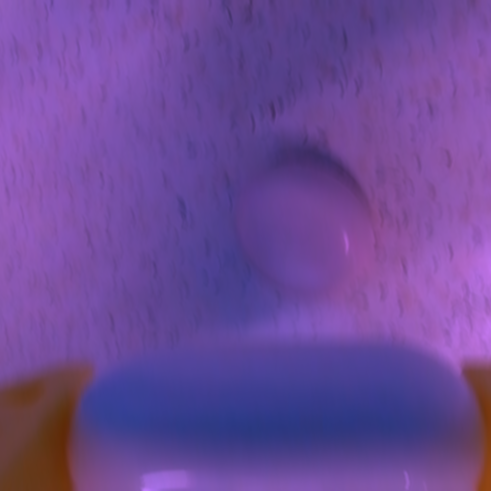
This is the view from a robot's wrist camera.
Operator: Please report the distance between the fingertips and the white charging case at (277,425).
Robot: 0.022 meters
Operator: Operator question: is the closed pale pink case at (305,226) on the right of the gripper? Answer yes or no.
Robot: yes
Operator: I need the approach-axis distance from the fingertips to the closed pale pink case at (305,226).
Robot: 0.083 meters
